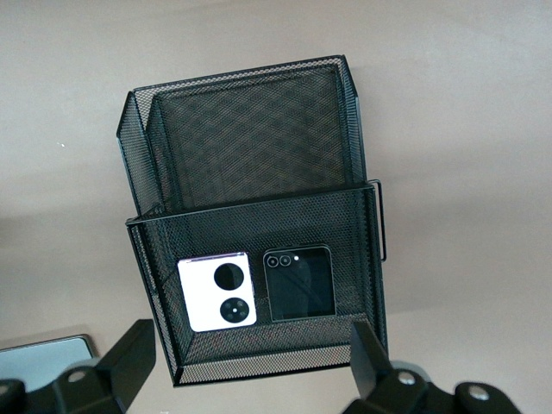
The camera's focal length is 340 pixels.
- the spot at (135, 285) minus the spot at (247, 266) depth: 16.7 centimetres
- camera depth of the spot at (489, 255): 49.5 centimetres
- more distant of the spot at (145, 298) / the spot at (373, 224): the spot at (145, 298)
- lens-to-spot at (223, 88) distance: 43.7 centimetres
- lens-to-spot at (52, 364) distance: 55.0 centimetres
